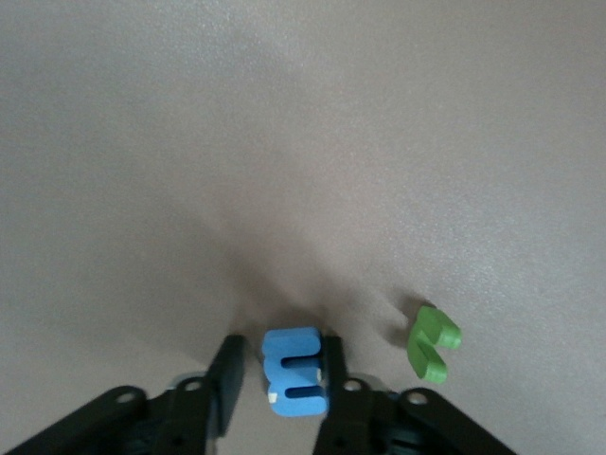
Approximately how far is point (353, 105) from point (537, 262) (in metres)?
0.097

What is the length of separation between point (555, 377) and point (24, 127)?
240 millimetres

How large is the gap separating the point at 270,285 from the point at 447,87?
0.337 feet

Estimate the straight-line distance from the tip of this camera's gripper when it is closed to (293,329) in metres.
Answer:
0.026

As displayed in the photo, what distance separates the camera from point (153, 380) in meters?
0.157

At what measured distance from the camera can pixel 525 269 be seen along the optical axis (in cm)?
14.9

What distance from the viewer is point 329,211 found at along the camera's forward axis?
5.71 inches

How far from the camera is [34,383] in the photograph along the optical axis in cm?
15.8

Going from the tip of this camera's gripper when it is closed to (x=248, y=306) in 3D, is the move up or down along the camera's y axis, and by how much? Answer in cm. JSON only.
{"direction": "up", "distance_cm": 3.1}

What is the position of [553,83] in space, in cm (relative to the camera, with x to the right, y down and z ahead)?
(9.3, -5.5, 13.7)

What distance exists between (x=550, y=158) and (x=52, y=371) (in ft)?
0.732

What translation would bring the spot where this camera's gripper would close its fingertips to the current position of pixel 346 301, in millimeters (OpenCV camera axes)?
(27, -33, -13)

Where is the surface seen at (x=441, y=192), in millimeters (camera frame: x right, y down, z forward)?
(53, -15, 144)

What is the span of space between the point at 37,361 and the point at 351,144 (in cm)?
16.1

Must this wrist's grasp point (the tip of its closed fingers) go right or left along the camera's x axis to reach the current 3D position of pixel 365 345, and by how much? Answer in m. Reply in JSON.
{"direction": "right", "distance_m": 0.036}

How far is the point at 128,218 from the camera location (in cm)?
14.6

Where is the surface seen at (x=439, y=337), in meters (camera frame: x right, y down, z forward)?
(0.048, 0.038, 0.130)

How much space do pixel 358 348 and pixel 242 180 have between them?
0.084 metres

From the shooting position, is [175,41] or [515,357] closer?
[175,41]

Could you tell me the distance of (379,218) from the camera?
145mm

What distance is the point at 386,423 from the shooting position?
0.348ft

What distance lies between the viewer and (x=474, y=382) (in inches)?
6.18

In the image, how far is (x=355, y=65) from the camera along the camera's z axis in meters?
0.136
